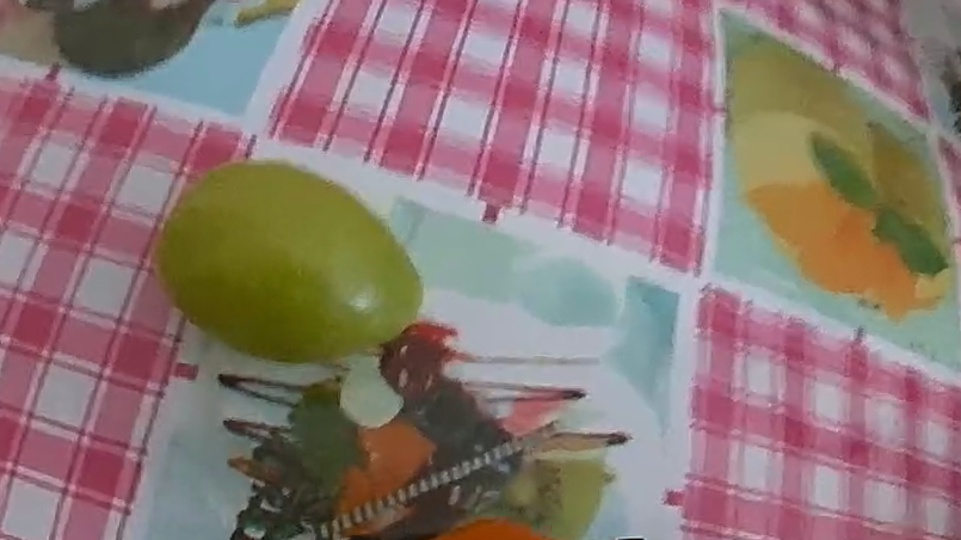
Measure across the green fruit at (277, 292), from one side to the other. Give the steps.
Physical size ≈ 3.7 cm
Edges: (242, 351), (339, 188)
Apparent size = √((339 - 242)² + (351 - 188)²) = 190 px
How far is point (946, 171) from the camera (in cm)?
25.7
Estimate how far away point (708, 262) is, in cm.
19.8
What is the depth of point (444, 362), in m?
0.17
